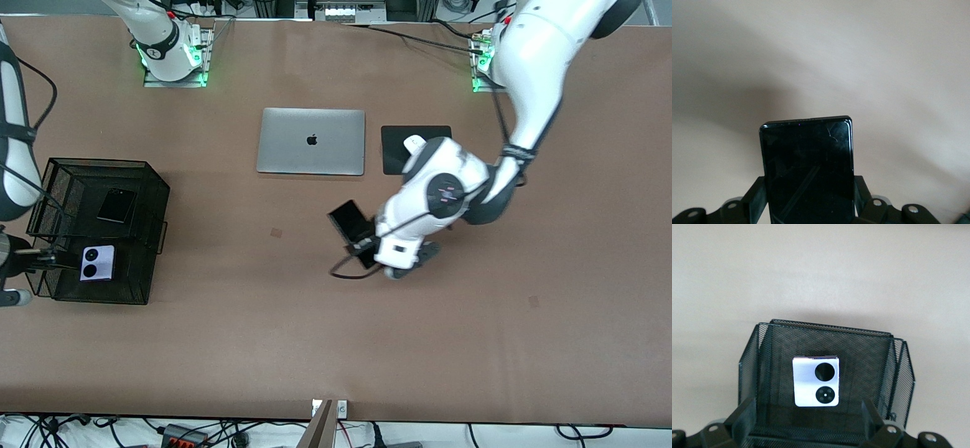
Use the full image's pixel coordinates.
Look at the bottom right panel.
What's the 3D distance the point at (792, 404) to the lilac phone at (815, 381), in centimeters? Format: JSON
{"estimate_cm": 13.2}
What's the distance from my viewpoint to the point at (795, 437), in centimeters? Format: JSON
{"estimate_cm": 23.4}
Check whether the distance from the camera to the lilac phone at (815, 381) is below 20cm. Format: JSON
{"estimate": false}
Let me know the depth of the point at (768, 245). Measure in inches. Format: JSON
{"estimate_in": 13.1}
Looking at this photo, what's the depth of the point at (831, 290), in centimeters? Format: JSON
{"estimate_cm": 34.8}
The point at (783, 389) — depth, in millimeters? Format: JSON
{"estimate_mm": 384}
